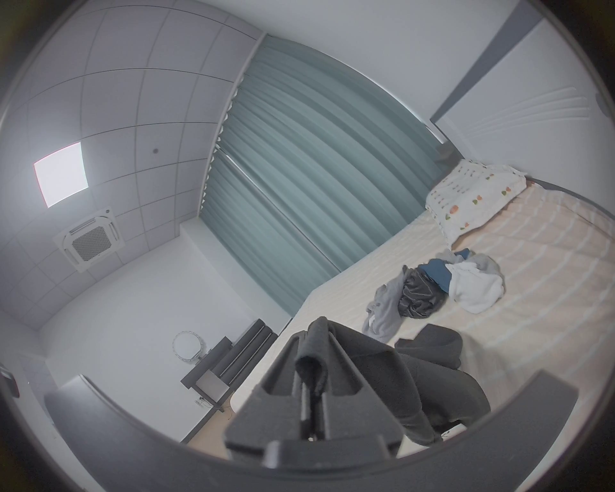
quick q: the spot at column 378, row 106 under 2 feet from the cam?
No.

quick q: the spot at column 287, row 250 under 10 feet from the cam?
Yes.

quick q: the spot at column 310, row 254 under 16 feet from the cam?
Yes.

quick q: the spot at column 194, row 344 under 12 feet from the cam?
Yes.

quick q: the spot at column 173, row 342 under 3 feet from the cam?
No.

quick q: the spot at column 375, row 307 under 3.1 feet from the cam?
Yes.

Judging from the image, how far is the spot at column 310, row 254 from the spot at column 173, row 342 (feet)?
About 8.7 feet.

In this picture, how far from the camera is the spot at column 251, row 124 (feet)?
About 5.5 feet.

